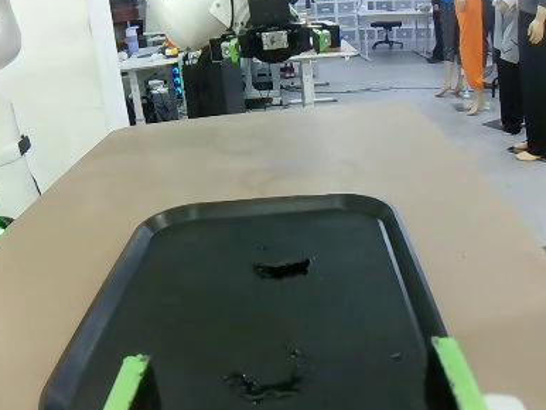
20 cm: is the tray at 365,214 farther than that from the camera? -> yes
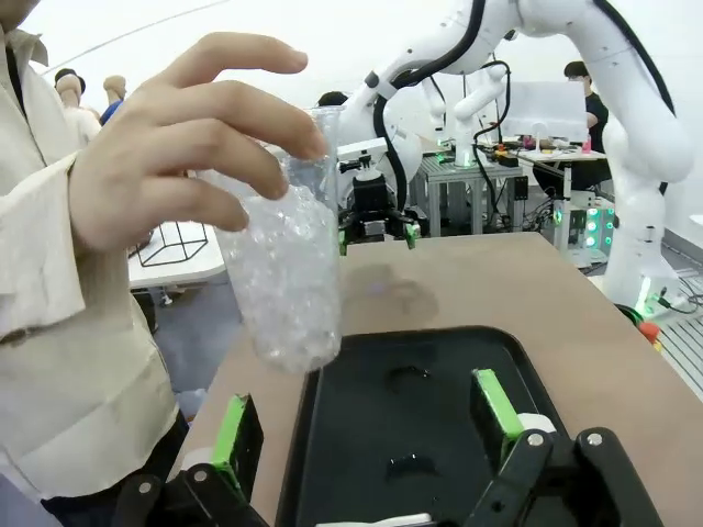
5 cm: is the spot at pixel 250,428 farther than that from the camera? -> yes
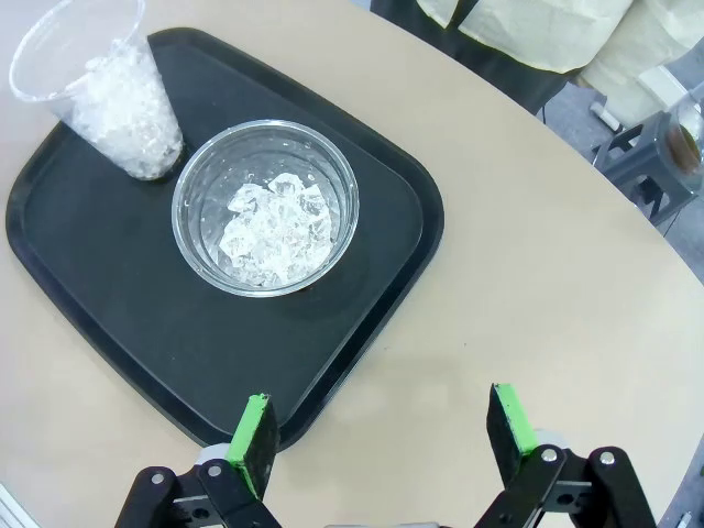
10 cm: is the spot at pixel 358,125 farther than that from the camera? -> yes
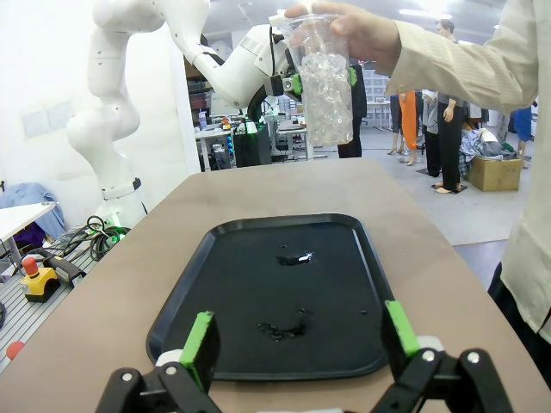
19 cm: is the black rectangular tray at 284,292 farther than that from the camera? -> yes
